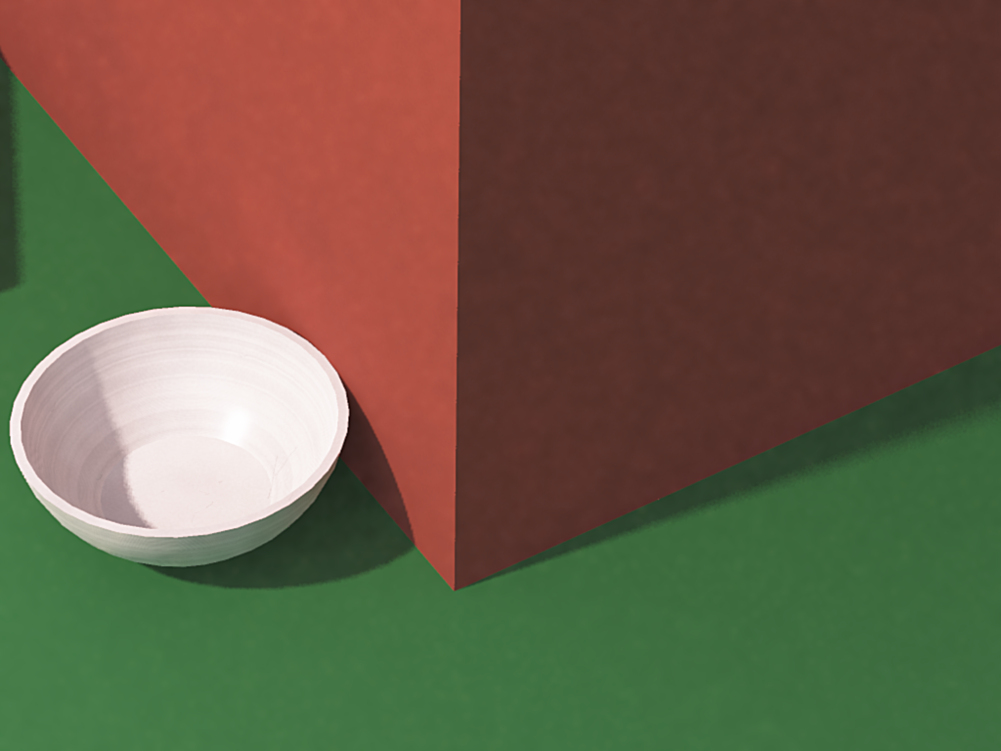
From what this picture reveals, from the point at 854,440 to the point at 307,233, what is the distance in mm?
185

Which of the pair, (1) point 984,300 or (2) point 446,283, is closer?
(2) point 446,283

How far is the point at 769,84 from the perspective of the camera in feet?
2.43

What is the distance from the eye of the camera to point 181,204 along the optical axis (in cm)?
87.8

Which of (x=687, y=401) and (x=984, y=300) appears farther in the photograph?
(x=984, y=300)

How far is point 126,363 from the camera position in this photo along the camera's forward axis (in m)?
0.83

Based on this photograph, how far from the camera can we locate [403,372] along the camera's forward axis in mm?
770

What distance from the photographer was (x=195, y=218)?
0.87 meters

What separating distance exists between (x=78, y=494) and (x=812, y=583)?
0.717 ft

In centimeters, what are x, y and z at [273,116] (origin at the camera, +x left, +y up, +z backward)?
(6.5, 7.4, -78.5)

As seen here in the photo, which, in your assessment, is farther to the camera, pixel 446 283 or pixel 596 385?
pixel 596 385

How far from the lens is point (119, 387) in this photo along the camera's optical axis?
0.83 metres

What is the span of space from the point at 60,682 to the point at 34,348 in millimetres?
143

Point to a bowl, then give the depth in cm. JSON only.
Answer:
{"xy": [180, 433], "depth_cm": 83.6}

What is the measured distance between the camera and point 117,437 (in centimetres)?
83.0

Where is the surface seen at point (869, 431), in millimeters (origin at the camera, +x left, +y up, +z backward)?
(-115, -17, -850)

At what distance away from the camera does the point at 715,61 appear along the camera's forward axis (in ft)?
2.37

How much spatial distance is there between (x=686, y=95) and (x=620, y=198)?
33 mm
